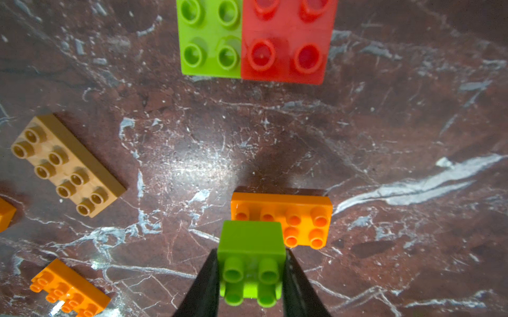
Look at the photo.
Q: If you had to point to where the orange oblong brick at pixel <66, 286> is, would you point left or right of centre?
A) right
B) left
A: B)
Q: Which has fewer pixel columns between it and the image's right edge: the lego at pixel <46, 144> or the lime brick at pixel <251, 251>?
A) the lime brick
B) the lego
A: A)
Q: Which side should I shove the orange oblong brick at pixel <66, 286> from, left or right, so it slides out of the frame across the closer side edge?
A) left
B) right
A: B)
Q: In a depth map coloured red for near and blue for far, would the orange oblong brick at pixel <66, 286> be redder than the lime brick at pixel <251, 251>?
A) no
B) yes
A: A)
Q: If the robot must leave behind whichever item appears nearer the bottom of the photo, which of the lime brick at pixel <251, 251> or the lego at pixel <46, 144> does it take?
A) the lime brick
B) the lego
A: B)
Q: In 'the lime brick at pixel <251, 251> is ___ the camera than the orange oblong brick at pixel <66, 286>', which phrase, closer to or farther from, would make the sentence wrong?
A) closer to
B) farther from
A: B)
